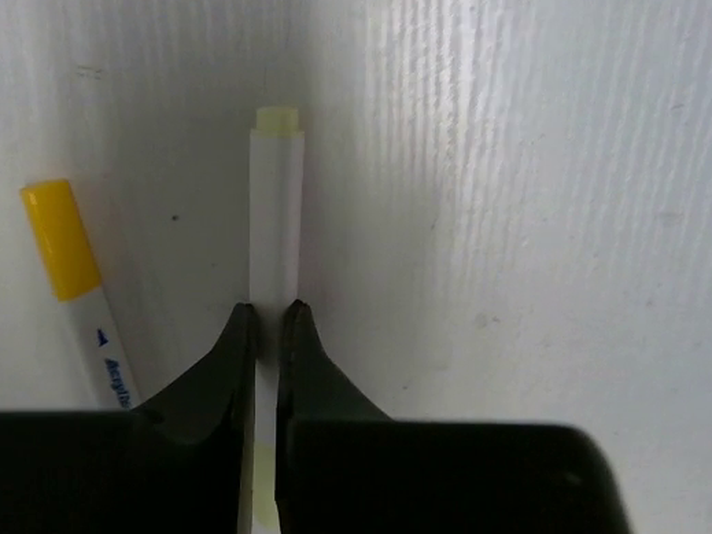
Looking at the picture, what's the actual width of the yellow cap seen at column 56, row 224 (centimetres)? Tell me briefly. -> Maybe 1.2 cm.
